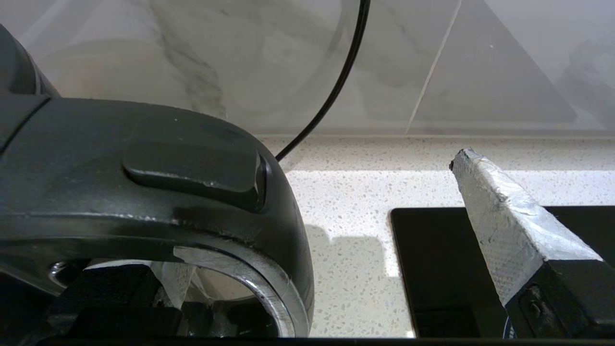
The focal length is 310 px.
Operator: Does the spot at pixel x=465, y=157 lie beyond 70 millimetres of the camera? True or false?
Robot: True
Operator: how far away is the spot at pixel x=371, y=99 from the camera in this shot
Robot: 306 millimetres
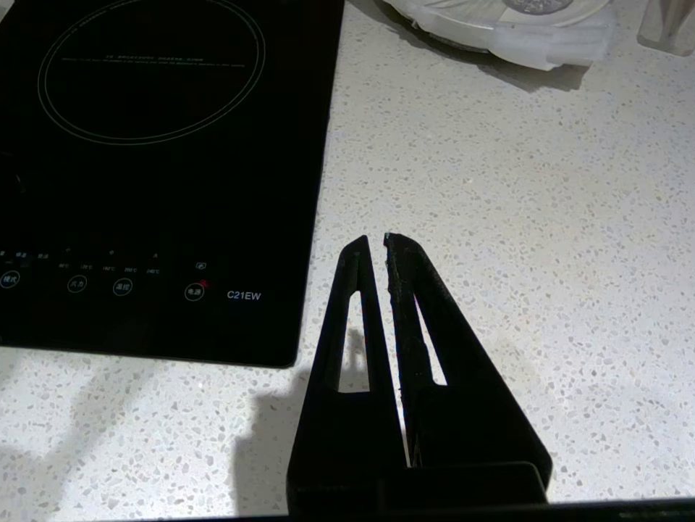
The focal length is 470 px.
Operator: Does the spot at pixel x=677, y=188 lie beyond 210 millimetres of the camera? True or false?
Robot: True
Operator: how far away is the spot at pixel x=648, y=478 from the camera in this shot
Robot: 242 millimetres
